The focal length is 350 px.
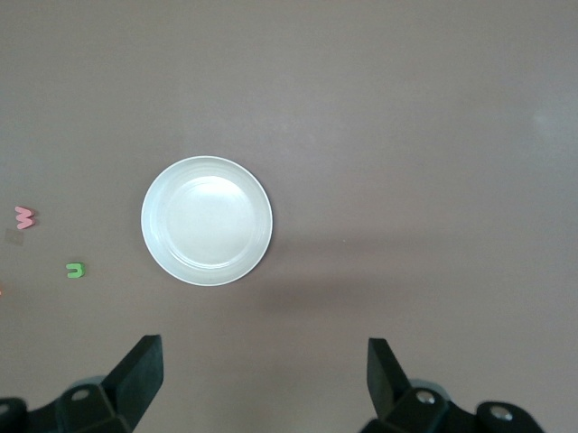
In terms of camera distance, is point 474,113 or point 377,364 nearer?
point 377,364

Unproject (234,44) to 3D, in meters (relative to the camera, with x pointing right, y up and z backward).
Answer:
(-0.086, 0.261, -0.523)

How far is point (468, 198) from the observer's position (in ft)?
1.79

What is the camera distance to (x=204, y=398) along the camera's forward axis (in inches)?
22.94

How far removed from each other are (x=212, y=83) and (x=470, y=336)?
1.889ft

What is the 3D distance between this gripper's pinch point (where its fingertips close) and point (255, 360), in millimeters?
450

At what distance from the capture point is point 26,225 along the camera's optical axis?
0.55 meters

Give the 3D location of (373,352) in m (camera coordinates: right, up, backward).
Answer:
(0.032, -0.053, -0.136)

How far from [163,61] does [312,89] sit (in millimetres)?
230

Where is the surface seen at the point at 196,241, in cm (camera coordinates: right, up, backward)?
(-14.9, -3.7, -55.1)

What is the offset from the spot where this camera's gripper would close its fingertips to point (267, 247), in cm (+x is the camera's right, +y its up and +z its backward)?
(-2.6, 1.3, -39.2)

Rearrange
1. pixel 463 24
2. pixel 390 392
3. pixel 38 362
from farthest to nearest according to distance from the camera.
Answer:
pixel 38 362
pixel 463 24
pixel 390 392

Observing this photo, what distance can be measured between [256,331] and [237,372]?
78 mm

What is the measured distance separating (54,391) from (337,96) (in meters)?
0.67

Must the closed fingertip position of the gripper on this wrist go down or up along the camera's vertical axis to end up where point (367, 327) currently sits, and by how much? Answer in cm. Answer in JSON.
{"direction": "down", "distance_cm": 11.8}

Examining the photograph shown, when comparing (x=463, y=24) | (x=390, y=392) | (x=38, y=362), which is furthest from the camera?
(x=38, y=362)

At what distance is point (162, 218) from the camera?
1.782 ft

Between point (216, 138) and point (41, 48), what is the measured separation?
29.5 cm

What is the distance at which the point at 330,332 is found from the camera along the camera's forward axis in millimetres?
569

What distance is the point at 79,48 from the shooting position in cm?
52.4

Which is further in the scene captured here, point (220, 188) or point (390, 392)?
point (220, 188)

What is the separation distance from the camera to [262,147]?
53.9cm

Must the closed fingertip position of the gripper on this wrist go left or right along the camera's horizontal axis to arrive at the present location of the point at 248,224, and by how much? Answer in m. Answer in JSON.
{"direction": "left", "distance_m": 0.055}

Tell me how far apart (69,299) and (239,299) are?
0.28 metres

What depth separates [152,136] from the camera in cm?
53.8

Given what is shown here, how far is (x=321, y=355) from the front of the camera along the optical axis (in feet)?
1.88
